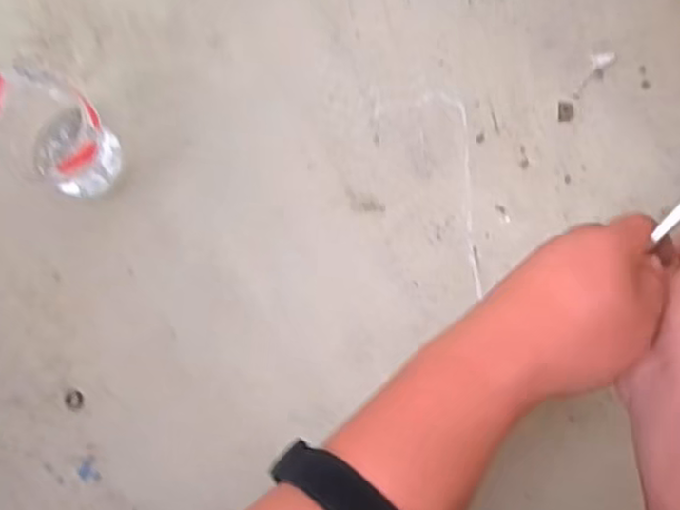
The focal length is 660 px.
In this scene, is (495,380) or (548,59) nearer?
(495,380)

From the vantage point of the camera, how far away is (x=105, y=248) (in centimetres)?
59.3

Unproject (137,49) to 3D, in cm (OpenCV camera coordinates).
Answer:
(-18.8, -19.0, 61.5)

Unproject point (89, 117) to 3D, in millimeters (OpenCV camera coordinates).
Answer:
(-195, -107, 514)

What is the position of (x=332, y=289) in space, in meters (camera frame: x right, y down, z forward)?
(-0.007, 0.031, 0.593)

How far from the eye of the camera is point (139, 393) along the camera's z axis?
584 millimetres

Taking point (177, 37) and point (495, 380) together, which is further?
point (177, 37)

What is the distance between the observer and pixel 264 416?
0.575 meters

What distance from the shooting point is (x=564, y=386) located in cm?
30.4

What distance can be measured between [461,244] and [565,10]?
0.758 ft

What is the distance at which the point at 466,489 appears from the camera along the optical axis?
0.269 m

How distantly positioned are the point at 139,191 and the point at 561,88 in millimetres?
392

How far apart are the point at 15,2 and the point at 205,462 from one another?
457 millimetres

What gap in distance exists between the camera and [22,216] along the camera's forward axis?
23.34 inches

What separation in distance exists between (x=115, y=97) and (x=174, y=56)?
0.218 ft

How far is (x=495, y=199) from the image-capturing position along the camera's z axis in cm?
60.0

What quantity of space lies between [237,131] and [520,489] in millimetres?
402

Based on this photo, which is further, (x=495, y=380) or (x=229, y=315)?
(x=229, y=315)

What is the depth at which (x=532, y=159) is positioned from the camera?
0.603 meters

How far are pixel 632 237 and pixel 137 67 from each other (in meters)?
0.461

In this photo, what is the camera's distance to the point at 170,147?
605mm
